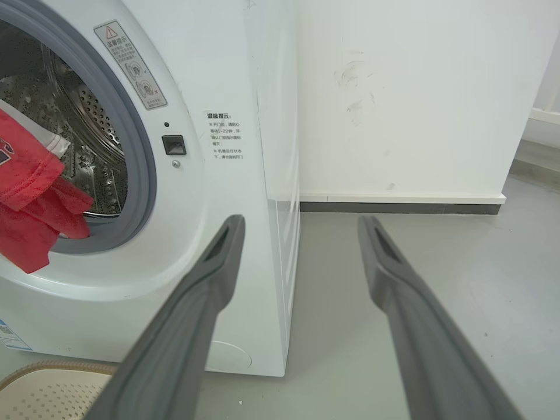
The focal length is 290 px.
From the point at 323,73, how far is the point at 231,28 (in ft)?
2.03

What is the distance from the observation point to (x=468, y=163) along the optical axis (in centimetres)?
84.5

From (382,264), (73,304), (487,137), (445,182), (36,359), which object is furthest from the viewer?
(445,182)

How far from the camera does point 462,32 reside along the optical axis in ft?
2.19

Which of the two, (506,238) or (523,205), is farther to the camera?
(523,205)

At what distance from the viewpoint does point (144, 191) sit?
1.177 ft

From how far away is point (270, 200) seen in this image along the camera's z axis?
1.130 feet

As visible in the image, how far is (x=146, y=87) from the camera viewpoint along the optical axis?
29.0 centimetres

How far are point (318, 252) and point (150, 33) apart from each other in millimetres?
711

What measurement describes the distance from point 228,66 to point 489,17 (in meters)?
0.75

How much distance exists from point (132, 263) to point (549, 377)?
781 millimetres

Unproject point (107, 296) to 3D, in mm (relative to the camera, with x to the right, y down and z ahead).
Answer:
(-271, 136, 468)

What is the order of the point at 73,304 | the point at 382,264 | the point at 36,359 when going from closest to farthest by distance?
the point at 382,264 < the point at 73,304 < the point at 36,359

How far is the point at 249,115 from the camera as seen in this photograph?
27.1 centimetres

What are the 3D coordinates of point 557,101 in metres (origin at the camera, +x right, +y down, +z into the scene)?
(1.180, -0.464, 1.117)

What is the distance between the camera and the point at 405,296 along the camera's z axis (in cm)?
7.8

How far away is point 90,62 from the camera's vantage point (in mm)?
281

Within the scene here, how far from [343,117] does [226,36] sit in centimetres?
66.0

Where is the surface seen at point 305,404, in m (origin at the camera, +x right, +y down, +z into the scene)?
(0.047, 0.357, 0.526)

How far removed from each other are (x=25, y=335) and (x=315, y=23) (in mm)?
945

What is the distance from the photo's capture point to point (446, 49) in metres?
0.70

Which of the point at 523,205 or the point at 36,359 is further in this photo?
the point at 523,205

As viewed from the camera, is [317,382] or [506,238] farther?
[506,238]
